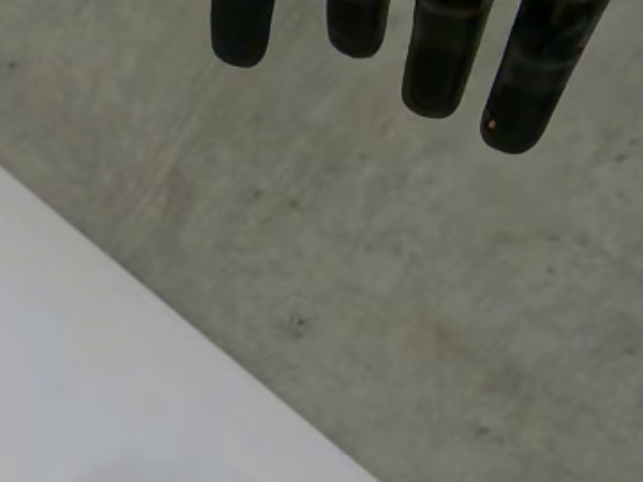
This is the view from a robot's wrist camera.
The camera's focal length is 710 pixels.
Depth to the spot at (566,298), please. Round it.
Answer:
66 cm from the camera.
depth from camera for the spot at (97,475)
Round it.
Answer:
Somewhere near 43 cm.
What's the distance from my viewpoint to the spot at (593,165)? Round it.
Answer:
It's roughly 65 cm from the lens.
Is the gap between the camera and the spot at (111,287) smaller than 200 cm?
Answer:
yep
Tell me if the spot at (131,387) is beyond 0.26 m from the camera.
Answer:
yep
